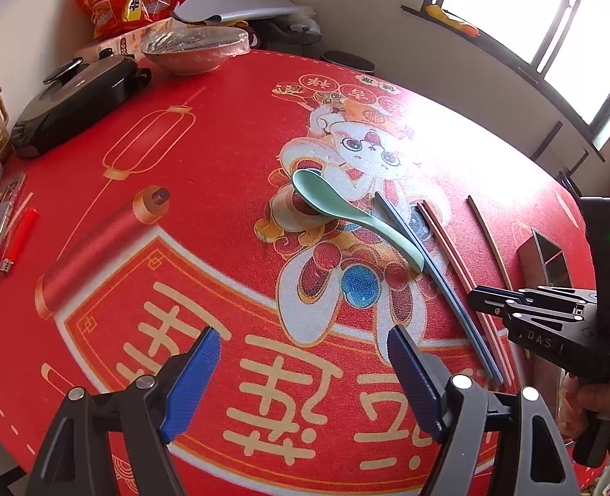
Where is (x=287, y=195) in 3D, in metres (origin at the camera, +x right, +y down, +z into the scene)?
(-0.017, -0.050, 0.250)

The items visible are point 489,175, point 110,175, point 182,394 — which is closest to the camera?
point 182,394

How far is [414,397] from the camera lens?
0.236ft

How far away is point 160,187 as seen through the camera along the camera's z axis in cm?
23.2

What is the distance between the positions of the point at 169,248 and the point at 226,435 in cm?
15.0

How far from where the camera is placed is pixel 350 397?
0.541 ft

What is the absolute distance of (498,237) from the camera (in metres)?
0.287

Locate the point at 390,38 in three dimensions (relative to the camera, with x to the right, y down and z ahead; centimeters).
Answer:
(38.0, -93.2, 85.9)

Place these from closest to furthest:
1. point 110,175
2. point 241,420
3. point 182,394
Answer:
point 182,394, point 241,420, point 110,175

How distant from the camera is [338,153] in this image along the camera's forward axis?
0.987ft

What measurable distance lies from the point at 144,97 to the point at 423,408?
1.603 ft

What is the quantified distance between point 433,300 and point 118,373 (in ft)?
0.875

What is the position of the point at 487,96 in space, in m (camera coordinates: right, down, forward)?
(0.897, -0.757, 0.917)

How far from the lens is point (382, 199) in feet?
0.863

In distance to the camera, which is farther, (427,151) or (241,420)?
(427,151)

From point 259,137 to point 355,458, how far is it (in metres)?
0.329

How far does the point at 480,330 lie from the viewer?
0.210 m

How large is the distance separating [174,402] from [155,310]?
0.132 m

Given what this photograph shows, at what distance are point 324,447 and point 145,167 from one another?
308 mm

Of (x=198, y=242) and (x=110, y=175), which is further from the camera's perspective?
(x=110, y=175)

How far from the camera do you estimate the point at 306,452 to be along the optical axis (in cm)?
13.9

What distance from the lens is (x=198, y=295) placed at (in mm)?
185

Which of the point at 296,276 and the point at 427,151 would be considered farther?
the point at 427,151
